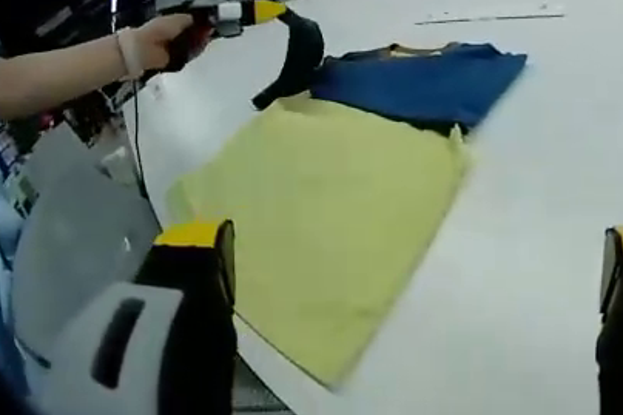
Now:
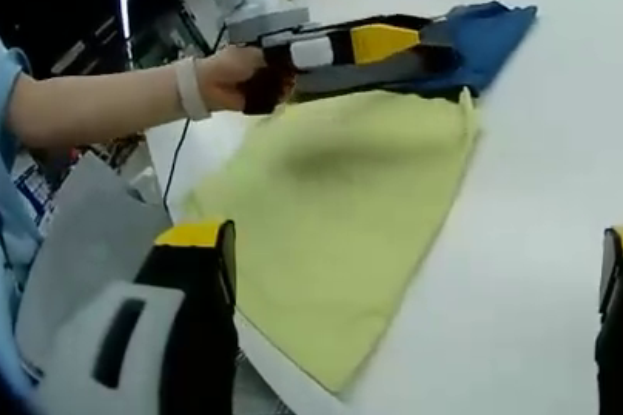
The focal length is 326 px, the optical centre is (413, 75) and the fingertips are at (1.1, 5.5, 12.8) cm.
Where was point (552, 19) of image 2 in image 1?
[543, 67]
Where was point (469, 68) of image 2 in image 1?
[460, 105]
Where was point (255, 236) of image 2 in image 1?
[245, 230]
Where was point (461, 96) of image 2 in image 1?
[452, 132]
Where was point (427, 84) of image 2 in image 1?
[419, 114]
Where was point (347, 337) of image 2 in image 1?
[338, 334]
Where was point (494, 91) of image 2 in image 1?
[484, 130]
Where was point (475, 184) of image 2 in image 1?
[465, 211]
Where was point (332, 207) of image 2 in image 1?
[324, 214]
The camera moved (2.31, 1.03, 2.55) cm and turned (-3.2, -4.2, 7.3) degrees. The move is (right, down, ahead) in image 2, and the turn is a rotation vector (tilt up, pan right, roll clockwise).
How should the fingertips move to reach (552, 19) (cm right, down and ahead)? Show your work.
In image 1: (543, 67)
Lens distortion: too large to triangulate
Depth ≈ 32.1 cm
Right of the camera ≈ 14.9 cm
Down from the camera ≈ -6.0 cm
Offset = (right, down, depth) - fingertips = (14.9, -6.0, 32.1) - (1.1, 5.5, 12.8) = (13.8, -11.5, 19.3) cm
Between the fingers? no
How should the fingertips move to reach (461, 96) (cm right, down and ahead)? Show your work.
In image 1: (452, 132)
Lens distortion: small
Corrected for the turn = (452, 132) rotated by (3.2, 4.2, -7.3) degrees = (482, 107)
Disparity in x = 482 - 461 = 21 px
Pixels from centre = 482 - 413 = 69 px
Depth = (focal length * move right - pixels from centre * move ahead) / disparity = (326 * 2.31 - 69 * 2.55) / 21 = (753.06 - 175.95) / 21 = 577.11 / 21 = 27.5 cm
Right of the camera = (x - centre x) * depth / focal length = (461 - 413) * 27.5 / 326 = 4.0 cm
Down from the camera = (y - centre y) * depth / focal length = (96 - 75) * 27.5 / 326 = 1.8 cm
Offset = (right, down, depth) - fingertips = (4.0, 1.8, 27.5) - (1.1, 5.5, 12.8) = (2.9, -3.7, 14.7) cm
Between the fingers? no
